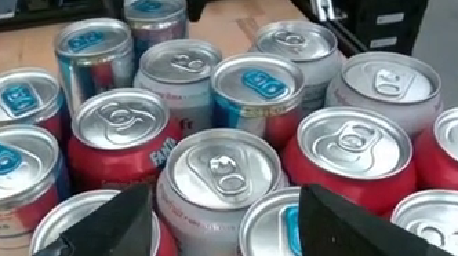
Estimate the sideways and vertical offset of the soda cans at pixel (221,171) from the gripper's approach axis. 1.3 cm right, 3.4 cm down
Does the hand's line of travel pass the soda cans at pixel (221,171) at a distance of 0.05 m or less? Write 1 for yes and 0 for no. 1
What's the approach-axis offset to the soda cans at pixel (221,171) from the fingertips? 9.2 cm
